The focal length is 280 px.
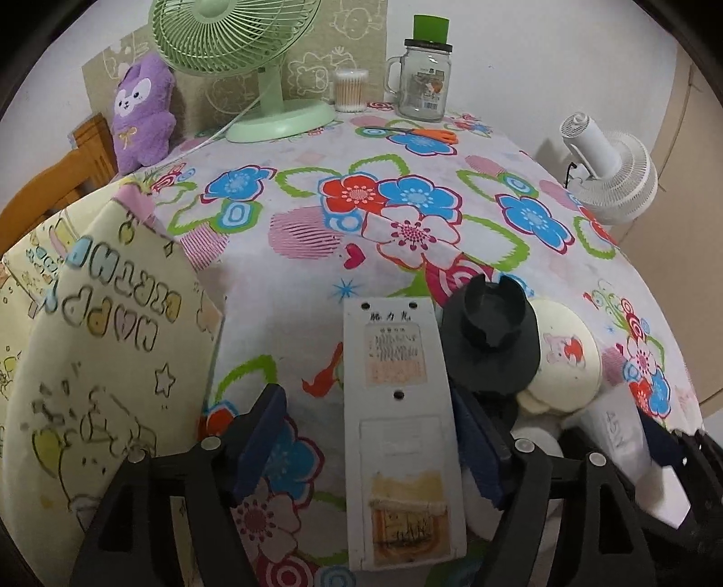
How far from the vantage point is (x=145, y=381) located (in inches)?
2.95

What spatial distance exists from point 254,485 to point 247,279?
0.12 metres

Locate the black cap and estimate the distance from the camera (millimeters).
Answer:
(490, 343), 123 millimeters

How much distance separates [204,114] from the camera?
35.2 centimetres

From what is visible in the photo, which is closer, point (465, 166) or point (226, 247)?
point (226, 247)

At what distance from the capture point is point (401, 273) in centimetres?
16.6

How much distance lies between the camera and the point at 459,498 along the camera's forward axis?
8.2 centimetres

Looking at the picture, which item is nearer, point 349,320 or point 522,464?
point 522,464

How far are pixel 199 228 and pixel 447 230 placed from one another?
0.652 feet

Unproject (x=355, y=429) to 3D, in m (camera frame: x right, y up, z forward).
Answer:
(-0.003, -0.043, 0.098)

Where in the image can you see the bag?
(91, 361)

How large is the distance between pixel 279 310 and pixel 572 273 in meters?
0.22

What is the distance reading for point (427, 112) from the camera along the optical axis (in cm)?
33.3

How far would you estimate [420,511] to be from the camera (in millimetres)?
80

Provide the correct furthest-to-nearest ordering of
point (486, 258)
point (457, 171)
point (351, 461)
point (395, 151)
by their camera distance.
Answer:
point (395, 151) → point (457, 171) → point (486, 258) → point (351, 461)

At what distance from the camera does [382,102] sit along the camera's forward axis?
41.6 centimetres

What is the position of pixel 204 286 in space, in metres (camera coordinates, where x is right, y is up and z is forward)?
(-0.104, 0.019, 0.159)

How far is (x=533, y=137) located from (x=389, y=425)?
0.78 meters

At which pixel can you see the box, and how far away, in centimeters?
[398, 407], 10.3 centimeters

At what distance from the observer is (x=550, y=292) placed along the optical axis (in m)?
0.16
